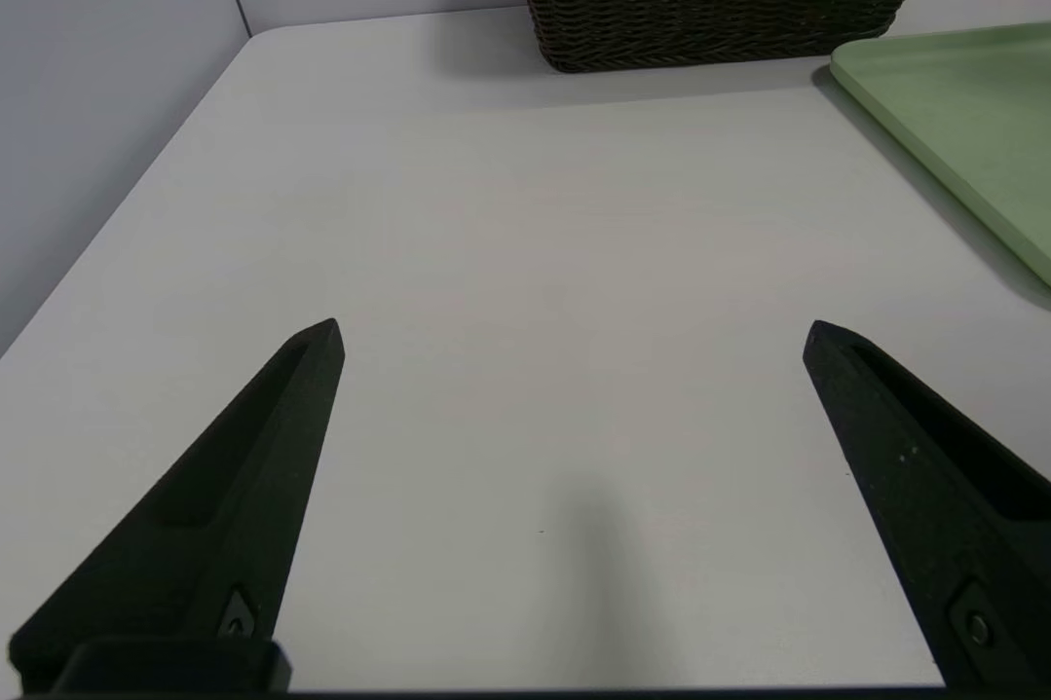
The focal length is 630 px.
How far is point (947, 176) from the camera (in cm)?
30.1
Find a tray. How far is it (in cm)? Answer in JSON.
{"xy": [1005, 126], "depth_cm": 34.0}
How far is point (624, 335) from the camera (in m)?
0.253
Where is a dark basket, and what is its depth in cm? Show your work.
Location: (711, 34)
Endpoints: (537, 36), (874, 36)
Apparent size = 874 − 537 = 337 px
Physical size ≈ 22.8 cm
Depth = focal length × physical size / apparent size = 630 × 22.8 / 337 = 42.6 cm
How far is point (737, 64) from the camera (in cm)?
42.8
